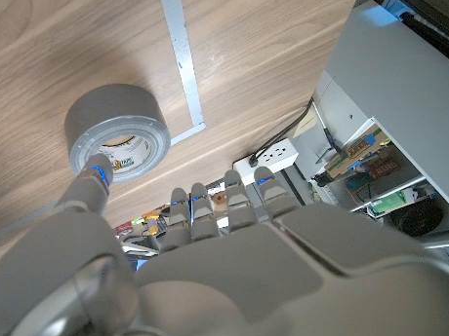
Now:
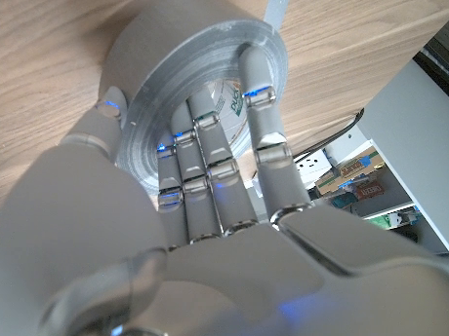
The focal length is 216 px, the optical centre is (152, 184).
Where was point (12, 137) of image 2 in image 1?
[19, 165]
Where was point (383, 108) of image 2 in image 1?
[382, 84]
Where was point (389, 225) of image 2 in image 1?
[405, 202]
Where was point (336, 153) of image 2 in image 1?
[340, 134]
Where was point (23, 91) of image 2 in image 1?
[22, 134]
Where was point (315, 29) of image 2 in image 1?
[223, 59]
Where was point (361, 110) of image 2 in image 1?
[309, 101]
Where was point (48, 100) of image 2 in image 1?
[39, 137]
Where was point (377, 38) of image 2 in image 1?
[282, 53]
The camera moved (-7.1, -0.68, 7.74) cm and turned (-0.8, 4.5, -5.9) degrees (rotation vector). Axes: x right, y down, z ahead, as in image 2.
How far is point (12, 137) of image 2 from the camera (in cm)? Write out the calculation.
Match in image 1: (19, 165)
Lens distortion: small
Corrected for the turn = (19, 165) rotated by (0.8, -4.5, 5.9) degrees = (-3, 146)
Disparity in x = -3 - 12 = -15 px
Pixels from centre = -3 - 152 = -155 px
Depth = (focal length * move right - pixels from centre * move ahead) / disparity = (216 * (-7.1) - (-155) * 7.74) / (-15) = (-1533.6 - (-1199.7)) / (-15) = -333.9 / (-15) = 22.3 cm
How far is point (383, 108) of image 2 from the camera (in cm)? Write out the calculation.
Match in image 1: (382, 84)
Lens distortion: small, but non-square pixels can throw off triangulation
Depth by eye: about 121.9 cm
